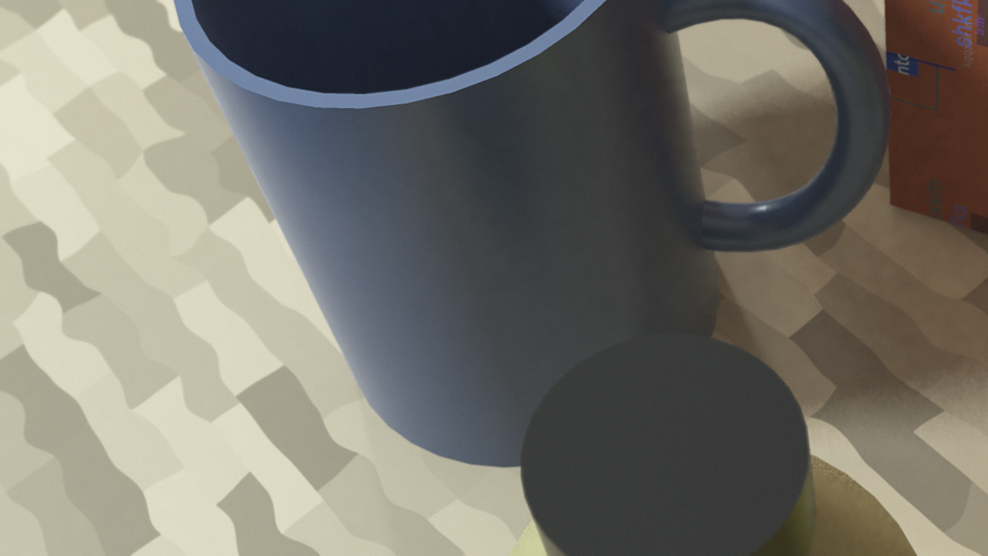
the mug at 509,183 depth estimate	259 millimeters
the spot at pixel 607,365 depth estimate	172 millimeters
the spot at pixel 414,297 depth estimate	282 millimeters
the spot at pixel 742,372 depth estimate	168 millimeters
